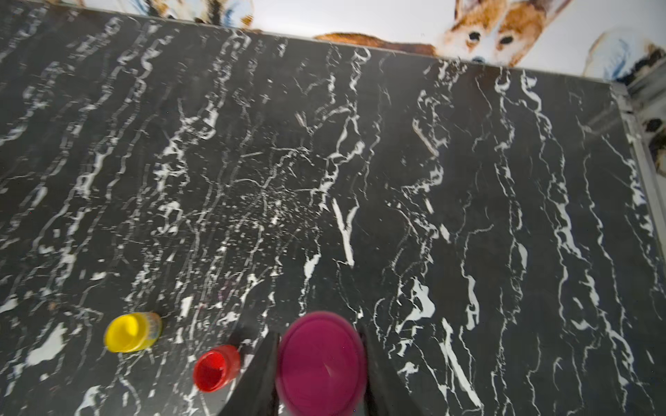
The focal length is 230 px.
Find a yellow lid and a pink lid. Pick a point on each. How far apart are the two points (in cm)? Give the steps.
Yellow lid: pixel (126, 331), depth: about 21.8 cm
Pink lid: pixel (322, 370), depth: about 7.8 cm
Gap in the image plane: about 19.3 cm
Depth gap = 21.8 - 7.8 = 14.0 cm
Distance = sqrt(gap in the image plane^2 + depth gap^2) = sqrt(19.3^2 + 14.0^2) = 23.8 cm
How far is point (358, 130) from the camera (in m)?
0.325
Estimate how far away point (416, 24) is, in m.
0.370
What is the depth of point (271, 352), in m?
0.079
